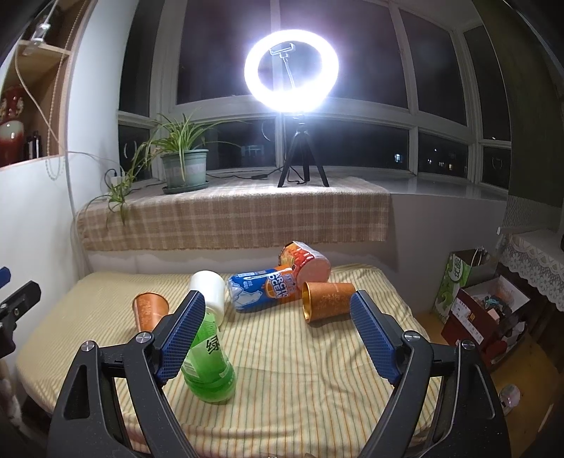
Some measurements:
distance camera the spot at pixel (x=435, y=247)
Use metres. I'd say 0.547 m.
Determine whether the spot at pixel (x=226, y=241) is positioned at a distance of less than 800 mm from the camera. yes
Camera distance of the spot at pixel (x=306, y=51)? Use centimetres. 42.2 cm or so.
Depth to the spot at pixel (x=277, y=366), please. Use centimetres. Estimated at 26.5 cm.
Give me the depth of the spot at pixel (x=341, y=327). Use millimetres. Roughly 328 mm.
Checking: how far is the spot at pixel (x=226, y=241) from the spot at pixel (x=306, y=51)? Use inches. Estimated: 21.5 in.
